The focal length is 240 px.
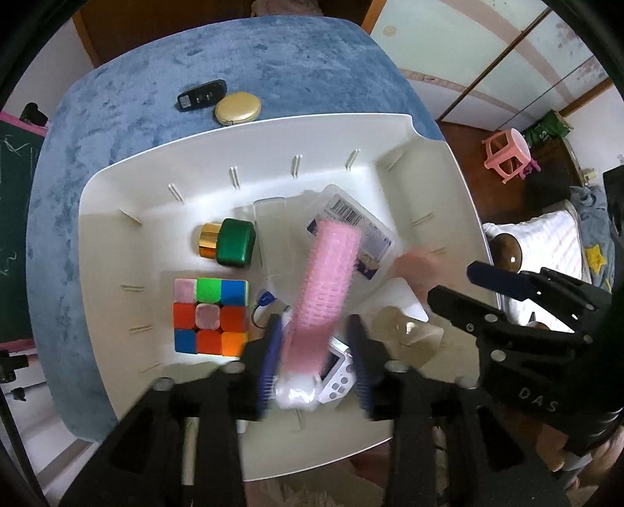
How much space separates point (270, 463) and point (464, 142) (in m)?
1.756

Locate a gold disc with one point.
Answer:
[238,108]

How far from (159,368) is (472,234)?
12.05 inches

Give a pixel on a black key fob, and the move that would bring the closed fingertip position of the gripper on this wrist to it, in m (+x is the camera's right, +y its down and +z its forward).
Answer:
(202, 96), offset (-0.127, -0.224, 0.075)

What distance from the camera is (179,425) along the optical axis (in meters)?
0.052

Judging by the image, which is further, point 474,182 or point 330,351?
point 474,182

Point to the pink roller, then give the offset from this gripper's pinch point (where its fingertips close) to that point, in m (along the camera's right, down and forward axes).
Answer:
(326,281), offset (0.006, -0.025, -0.020)

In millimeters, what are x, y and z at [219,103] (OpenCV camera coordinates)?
(-106, -179, 215)

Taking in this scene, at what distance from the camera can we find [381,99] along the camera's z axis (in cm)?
27.3

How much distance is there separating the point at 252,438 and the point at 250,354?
0.454 feet

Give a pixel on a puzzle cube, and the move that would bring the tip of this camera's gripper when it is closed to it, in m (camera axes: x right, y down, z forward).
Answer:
(211, 316), offset (-0.068, 0.002, 0.018)

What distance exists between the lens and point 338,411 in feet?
0.590

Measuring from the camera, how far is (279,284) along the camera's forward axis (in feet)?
0.695

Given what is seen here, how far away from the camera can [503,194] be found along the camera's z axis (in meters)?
1.214

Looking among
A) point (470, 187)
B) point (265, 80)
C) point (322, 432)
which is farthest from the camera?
point (470, 187)

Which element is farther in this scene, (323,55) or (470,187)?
(470,187)

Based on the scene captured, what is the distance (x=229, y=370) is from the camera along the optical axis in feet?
0.244

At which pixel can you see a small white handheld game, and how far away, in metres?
(338, 373), 0.185 metres

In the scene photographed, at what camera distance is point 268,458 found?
5.08 inches

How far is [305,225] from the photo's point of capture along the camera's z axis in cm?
19.1

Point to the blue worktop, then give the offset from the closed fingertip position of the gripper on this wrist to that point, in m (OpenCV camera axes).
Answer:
[164,101], offset (-0.194, -0.243, 0.086)

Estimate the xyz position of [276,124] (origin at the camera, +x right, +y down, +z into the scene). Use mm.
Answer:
(-26, -97, 150)

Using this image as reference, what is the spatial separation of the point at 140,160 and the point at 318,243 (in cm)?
14.2
